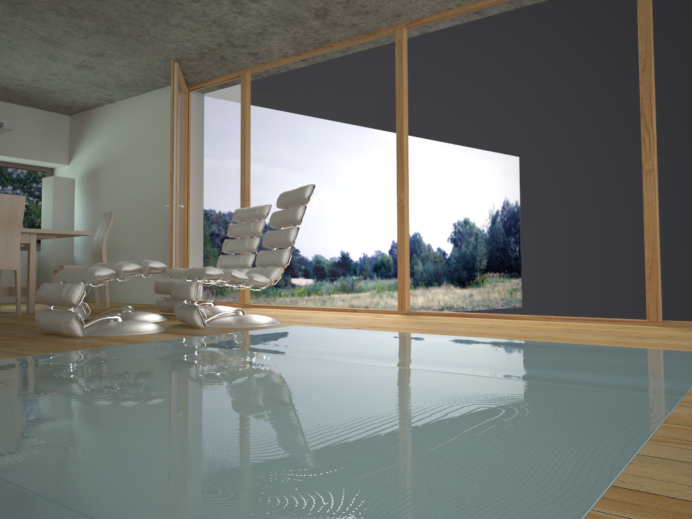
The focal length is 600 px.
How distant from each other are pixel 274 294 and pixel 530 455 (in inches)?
189

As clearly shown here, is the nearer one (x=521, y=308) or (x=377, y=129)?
(x=521, y=308)

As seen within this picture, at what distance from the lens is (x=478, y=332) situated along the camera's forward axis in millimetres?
3479

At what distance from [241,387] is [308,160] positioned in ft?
13.1

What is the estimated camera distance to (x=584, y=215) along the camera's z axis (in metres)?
4.14

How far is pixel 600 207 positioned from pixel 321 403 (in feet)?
10.2

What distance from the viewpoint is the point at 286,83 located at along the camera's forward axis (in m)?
5.87

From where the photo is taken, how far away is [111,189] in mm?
7322

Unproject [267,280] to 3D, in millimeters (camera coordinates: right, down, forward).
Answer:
(-516, 259, 3958)

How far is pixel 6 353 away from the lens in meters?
2.68

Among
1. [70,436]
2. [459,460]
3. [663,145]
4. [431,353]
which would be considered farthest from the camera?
[663,145]

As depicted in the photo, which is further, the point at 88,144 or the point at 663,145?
the point at 88,144

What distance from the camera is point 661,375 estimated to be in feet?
6.70

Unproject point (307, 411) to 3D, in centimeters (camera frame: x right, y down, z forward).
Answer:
(-10, 44, 154)

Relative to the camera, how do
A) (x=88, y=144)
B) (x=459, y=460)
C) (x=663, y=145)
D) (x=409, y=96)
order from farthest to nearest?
(x=88, y=144), (x=409, y=96), (x=663, y=145), (x=459, y=460)

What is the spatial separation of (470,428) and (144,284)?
6068 mm

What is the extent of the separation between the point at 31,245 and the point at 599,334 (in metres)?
4.77

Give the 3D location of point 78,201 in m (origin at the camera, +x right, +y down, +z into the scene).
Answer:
(-3.46, -0.52, 7.76)

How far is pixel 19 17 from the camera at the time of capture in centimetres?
491

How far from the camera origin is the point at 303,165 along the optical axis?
5.69 m

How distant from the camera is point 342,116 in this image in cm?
543

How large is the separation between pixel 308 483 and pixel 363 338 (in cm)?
218

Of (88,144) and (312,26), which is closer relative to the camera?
(312,26)
